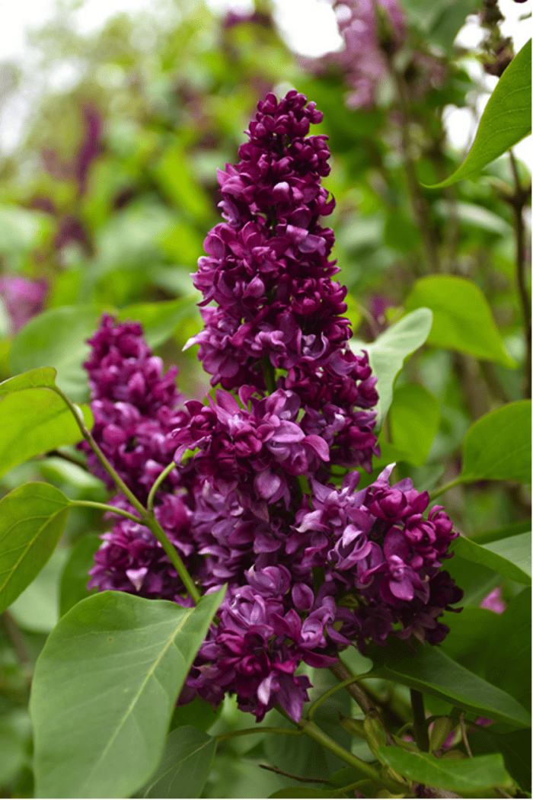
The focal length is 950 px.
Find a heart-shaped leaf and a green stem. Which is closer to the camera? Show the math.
Heart-shaped leaf: at (459, 317), depth ≈ 41.7 cm
Green stem: at (133, 500), depth ≈ 29.0 cm
Comparison: 29.0 < 41.7
Answer: green stem
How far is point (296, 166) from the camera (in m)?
0.287
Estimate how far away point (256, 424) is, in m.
0.267
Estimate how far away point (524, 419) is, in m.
0.320
